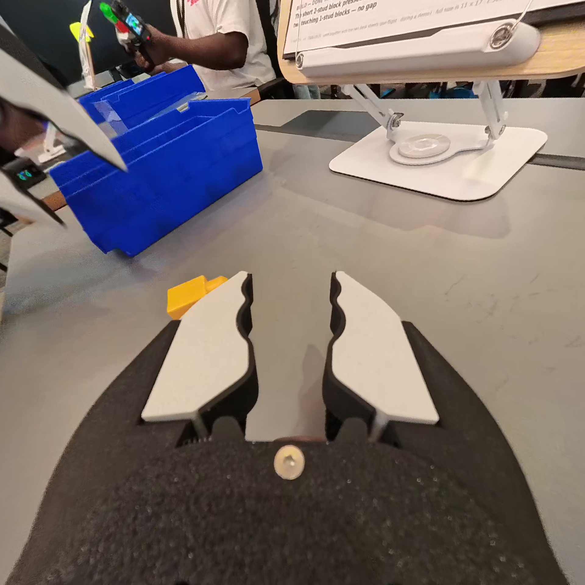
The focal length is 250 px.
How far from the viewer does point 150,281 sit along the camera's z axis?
31.1cm

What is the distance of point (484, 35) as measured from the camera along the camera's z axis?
0.508 ft

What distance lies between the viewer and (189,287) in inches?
9.22

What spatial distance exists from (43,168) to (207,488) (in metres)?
1.191

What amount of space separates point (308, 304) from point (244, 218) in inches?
7.42

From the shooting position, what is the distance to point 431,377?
2.81 inches

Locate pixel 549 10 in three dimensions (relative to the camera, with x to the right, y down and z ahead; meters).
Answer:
(0.150, -0.165, 0.143)

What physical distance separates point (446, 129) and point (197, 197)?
1.249 ft

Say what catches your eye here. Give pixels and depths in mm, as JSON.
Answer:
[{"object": "blue bin", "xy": [164, 177], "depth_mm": 331}, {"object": "yellow one-stud block", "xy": [186, 296], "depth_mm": 227}]

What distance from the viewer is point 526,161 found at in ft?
0.897

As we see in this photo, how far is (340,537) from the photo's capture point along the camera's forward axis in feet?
0.132

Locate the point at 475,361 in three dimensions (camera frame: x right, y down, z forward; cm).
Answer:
(12.1, 4.5, 16.2)

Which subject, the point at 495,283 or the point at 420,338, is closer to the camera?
the point at 420,338

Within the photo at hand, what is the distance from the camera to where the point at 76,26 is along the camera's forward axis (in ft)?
8.100

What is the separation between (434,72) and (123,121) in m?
0.853

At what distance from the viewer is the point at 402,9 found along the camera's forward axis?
0.198 metres

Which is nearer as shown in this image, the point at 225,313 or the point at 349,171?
the point at 225,313

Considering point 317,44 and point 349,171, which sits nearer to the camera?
point 317,44
